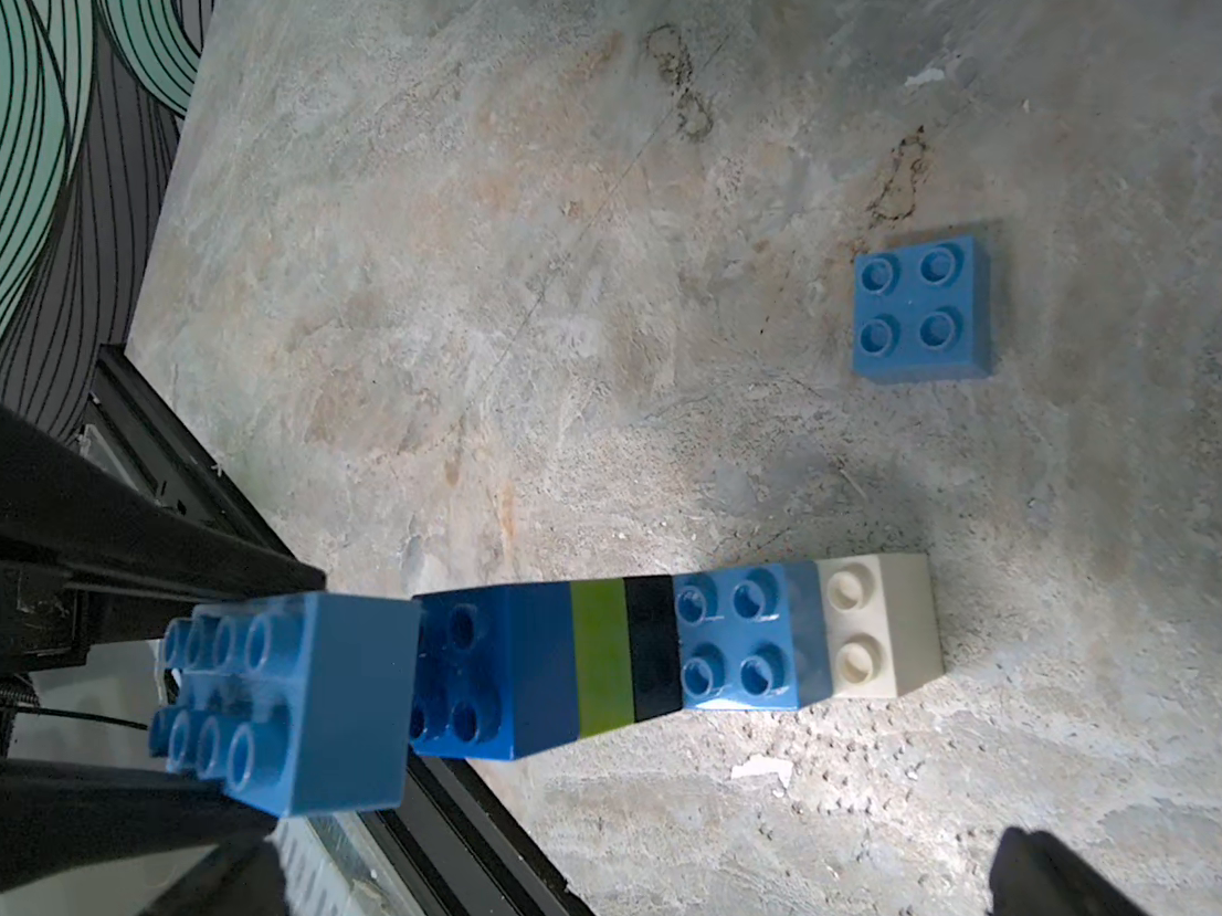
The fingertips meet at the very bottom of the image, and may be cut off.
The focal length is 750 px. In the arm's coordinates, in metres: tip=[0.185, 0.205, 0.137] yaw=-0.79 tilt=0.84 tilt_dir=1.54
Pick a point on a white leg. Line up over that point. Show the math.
White leg: pixel (874, 625)
Going straight down, the gripper lands at: (931, 696)
Gap right in the image ≈ -0.004 m
Gap up in the image ≈ 0.020 m
Image right, in the arm's axes = (cos(yaw), sin(yaw)) = (cos(-0.79), sin(-0.79)) = (0.704, -0.710)
Image up, in the arm's axes = (-sin(yaw), cos(yaw)) = (0.710, 0.704)
Move = gap right × image right + gap up × image up = -0.004 × (0.704, -0.710) + 0.020 × (0.710, 0.704) = (0.011, 0.017) m
Goal = tip + move = (0.185, 0.205) + (0.011, 0.017) = (0.196, 0.222) m
Distance to move = √(0.011² + 0.017²) = 0.02025 m
Lined up before moving (within 0.02 m)? 0.02025 ≥ 0.02, so no
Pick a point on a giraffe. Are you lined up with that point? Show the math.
Giraffe: pixel (651, 650)
Going straight down, the gripper lands at: (931, 696)
Gap right in the image ≈ -0.047 m
Gap up in the image ≈ 0.014 m
Image right, in the arm's axes = (cos(yaw), sin(yaw)) = (cos(-0.79), sin(-0.79)) = (0.704, -0.710)
Image up, in the arm's axes = (-sin(yaw), cos(yaw)) = (0.710, 0.704)
Move = gap right × image right + gap up × image up = -0.047 × (0.704, -0.710) + 0.014 × (0.710, 0.704) = (-0.023, 0.043) m
Goal = tip + move = (0.185, 0.205) + (-0.023, 0.043) = (0.162, 0.248) m
Distance to move = √((-0.023)² + 0.043²) = 0.049 m
Lined up (within 0.02 m)? 0.049 ≥ 0.02, so no
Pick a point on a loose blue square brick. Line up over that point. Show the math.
Loose blue square brick: pixel (922, 307)
Going straight down, the gripper lands at: (931, 696)
Gap right in the image ≈ 0.006 m
Gap up in the image ≈ 0.095 m
Image right, in the arm's axes = (cos(yaw), sin(yaw)) = (cos(-0.79), sin(-0.79)) = (0.704, -0.710)
Image up, in the arm's axes = (-sin(yaw), cos(yaw)) = (0.710, 0.704)
Move = gap right × image right + gap up × image up = 0.006 × (0.704, -0.710) + 0.095 × (0.710, 0.704) = (0.072, 0.063) m
Goal = tip + move = (0.185, 0.205) + (0.072, 0.063) = (0.257, 0.268) m
Distance to move = √(0.072² + 0.063²) = 0.096 m
Lined up before moving (within 0.02 m)? 0.096 ≥ 0.02, so no
